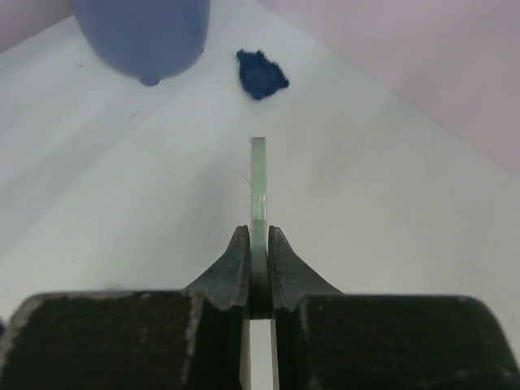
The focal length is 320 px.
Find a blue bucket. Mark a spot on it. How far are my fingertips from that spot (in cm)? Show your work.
Where the fingertips would meet: pixel (261, 233), depth ≈ 14.9 cm
Blue bucket: pixel (150, 40), depth ≈ 46.1 cm
Ahead = object depth - fingertip depth = 46.1 - 14.9 = 31.2 cm
Right of the fingertips ≈ -16.4 cm
Down from the fingertips ≈ -24.7 cm
Straight-line distance = sqrt(ahead^2 + right^2 + down^2) = sqrt(31.2^2 + (-16.4)^2 + (-24.7)^2) = 43.0 cm
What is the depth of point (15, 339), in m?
0.033
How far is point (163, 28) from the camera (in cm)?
45.3
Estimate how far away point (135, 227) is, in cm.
44.6
